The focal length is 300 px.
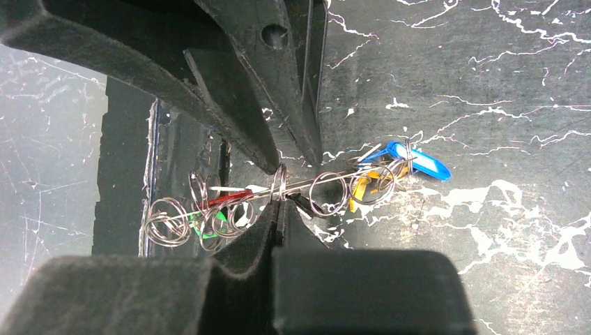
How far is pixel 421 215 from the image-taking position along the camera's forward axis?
21.9 centimetres

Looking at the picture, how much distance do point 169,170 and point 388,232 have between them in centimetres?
18.8

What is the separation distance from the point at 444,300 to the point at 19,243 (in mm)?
381

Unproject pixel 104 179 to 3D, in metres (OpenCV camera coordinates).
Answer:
(-0.174, 0.008, 0.271)

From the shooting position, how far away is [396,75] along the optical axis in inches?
9.08

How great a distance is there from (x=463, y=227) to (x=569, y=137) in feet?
0.306

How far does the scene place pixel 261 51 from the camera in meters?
0.099

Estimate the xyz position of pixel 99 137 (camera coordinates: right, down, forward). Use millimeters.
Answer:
(-181, -30, 276)

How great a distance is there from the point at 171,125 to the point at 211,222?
0.306 ft

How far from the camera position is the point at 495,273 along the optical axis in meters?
0.206

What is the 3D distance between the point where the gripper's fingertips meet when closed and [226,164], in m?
0.118

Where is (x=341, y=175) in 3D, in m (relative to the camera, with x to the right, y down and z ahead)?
(0.035, 0.004, 0.229)

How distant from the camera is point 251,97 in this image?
0.515 ft

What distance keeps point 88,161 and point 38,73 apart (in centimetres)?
11.1

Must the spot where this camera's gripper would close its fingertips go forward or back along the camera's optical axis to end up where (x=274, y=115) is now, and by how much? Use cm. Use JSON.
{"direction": "forward", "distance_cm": 9.5}

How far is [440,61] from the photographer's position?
225mm

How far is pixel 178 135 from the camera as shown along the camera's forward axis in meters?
0.264

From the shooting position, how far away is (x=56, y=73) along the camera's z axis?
0.293 metres

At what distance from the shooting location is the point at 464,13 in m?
0.225

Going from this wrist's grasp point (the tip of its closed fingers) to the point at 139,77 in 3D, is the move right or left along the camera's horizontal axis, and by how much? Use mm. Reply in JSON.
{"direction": "left", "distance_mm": 47}

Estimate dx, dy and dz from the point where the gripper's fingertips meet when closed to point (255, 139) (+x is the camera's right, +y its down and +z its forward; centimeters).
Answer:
(-1.2, -3.3, 0.1)

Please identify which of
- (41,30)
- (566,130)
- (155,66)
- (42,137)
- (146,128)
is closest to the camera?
(41,30)

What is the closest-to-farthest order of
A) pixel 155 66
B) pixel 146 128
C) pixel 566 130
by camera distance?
pixel 155 66 → pixel 566 130 → pixel 146 128

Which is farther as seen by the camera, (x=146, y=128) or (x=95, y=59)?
(x=146, y=128)

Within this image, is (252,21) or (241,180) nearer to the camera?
(252,21)

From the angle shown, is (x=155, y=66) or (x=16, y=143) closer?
(x=155, y=66)

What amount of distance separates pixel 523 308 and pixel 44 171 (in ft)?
1.356
